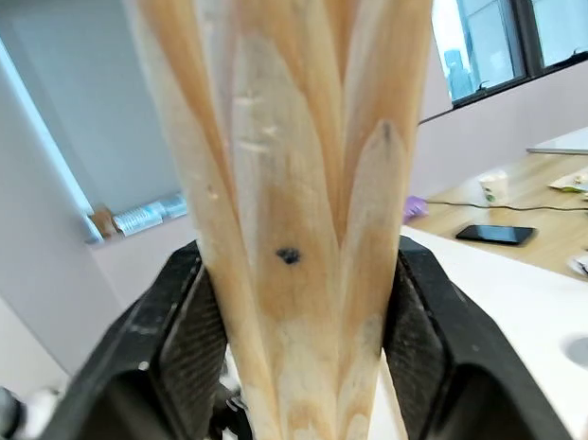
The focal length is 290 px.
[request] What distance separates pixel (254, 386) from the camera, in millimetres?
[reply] 84 millimetres.
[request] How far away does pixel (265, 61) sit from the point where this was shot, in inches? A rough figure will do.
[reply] 2 inches.
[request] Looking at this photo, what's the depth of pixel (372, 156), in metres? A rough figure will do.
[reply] 0.06 metres.
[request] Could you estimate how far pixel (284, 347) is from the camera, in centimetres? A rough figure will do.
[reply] 7 centimetres.
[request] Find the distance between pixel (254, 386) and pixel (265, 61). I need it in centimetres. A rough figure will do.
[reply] 8 centimetres.
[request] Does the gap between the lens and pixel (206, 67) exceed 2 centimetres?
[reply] Yep.
